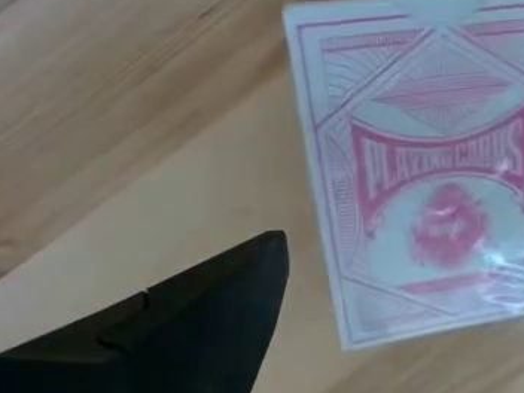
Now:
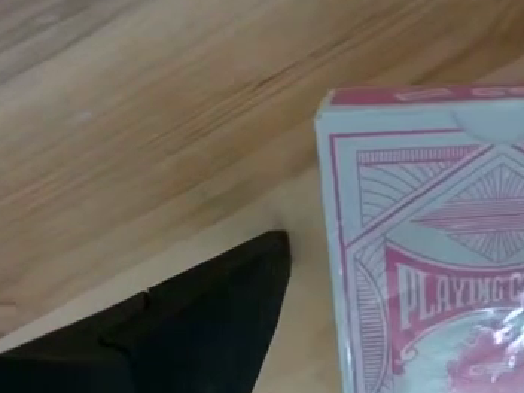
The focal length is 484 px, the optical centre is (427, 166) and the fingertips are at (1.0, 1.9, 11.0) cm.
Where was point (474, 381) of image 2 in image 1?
[434, 241]
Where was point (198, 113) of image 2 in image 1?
[149, 49]
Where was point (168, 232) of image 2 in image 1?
[145, 157]
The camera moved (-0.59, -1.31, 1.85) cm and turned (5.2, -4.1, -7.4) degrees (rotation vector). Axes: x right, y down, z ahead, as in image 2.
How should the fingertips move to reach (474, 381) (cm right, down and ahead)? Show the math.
Match in image 1: (434, 241)
Lens distortion: small
With the camera's turn undone = (434, 241) rotated by (-5.2, 4.1, 7.4) degrees = (456, 289)
Disparity in y = 289 - 381 = -92 px
Pixels from centre = 289 - 166 = 123 px
Depth = (focal length * move down - pixels from centre * move ahead) / disparity = (484 * (-1.31) - 123 * 1.85) / (-92) = (-634.04 - 227.55) / (-92) = -861.59 / (-92) = 9.4 cm
Right of the camera = (x - centre x) * depth / focal length = (474 - 427) * 9.4 / 484 = 0.9 cm
Down from the camera = (y - centre y) * depth / focal length = (381 - 166) * 9.4 / 484 = 4.2 cm
From the fingertips = (right, down, depth) - fingertips = (0.9, 4.2, 9.4) - (1.0, 1.9, 11.0) = (-0.1, 2.3, -1.6) cm
Between the fingers? maybe
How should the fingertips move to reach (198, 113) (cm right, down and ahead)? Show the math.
Match in image 1: (149, 49)
Lens distortion: small
With the camera's turn undone = (149, 49) rotated by (-5.2, 4.1, 7.4) degrees = (212, 67)
Disparity in y = 67 - 113 = -46 px
Pixels from centre = 67 - 166 = -99 px
Depth = (focal length * move down - pixels from centre * move ahead) / disparity = (484 * (-1.31) - (-99) * 1.85) / (-46) = (-634.04 - (-183.15)) / (-46) = -450.89 / (-46) = 9.8 cm
Right of the camera = (x - centre x) * depth / focal length = (198 - 427) * 9.8 / 484 = -4.6 cm
Down from the camera = (y - centre y) * depth / focal length = (113 - 166) * 9.8 / 484 = -1.1 cm
From the fingertips = (right, down, depth) - fingertips = (-4.6, -1.1, 9.8) - (1.0, 1.9, 11.0) = (-5.6, -3.0, -1.2) cm
Between the fingers? no
